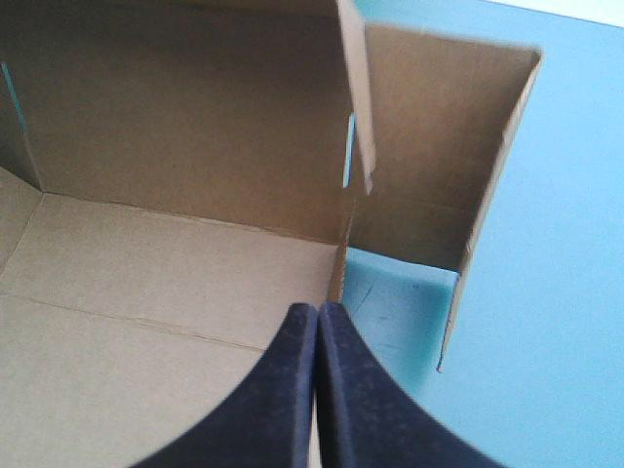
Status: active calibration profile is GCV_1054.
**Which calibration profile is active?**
The active calibration profile is GCV_1054.

**What is the distance between the camera and the point at column 175, row 263 (m)? Answer in JSON.**
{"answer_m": 0.409}

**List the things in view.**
Cardboard box, blue surface, dark gripper tip.

**Please compute the straight-line distance between point column 94, row 111 and point column 353, row 215. Measure in m. Answer in JSON.**
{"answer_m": 0.208}

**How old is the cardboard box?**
I can't tell the box's age from a photo.

**Could you estimate how far point column 353, row 215 is from the camera (m)? Answer in JSON.**
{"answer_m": 0.378}

**dist the point at column 175, row 263 to point column 247, row 342 (m)? Answer in JSON.**
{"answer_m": 0.093}

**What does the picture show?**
An open, empty brown cardboard box sits on a light blue surface, with a dark pointed gripper tip in front of it.

